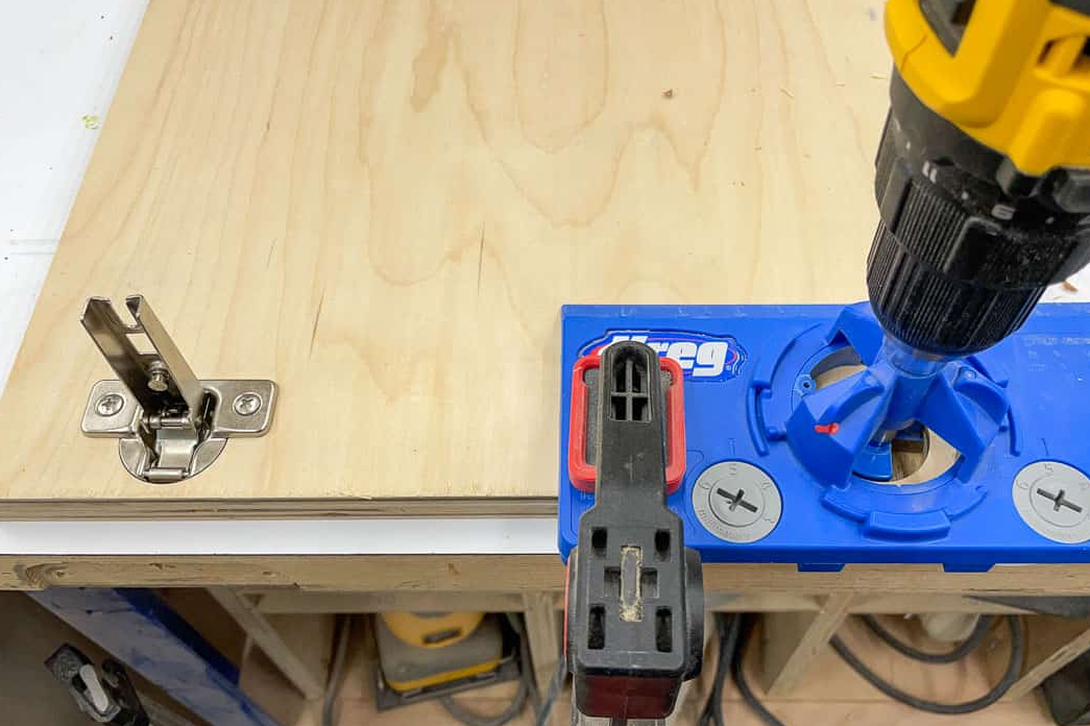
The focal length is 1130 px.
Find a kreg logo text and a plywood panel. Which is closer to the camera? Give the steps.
Kreg logo text: at (682, 351), depth: about 35.6 cm
Plywood panel: at (452, 179), depth: about 42.0 cm
Compare the depths: 35.6 < 42.0
Closer: kreg logo text
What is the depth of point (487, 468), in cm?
35.7
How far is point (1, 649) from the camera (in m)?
0.482
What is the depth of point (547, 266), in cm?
39.8
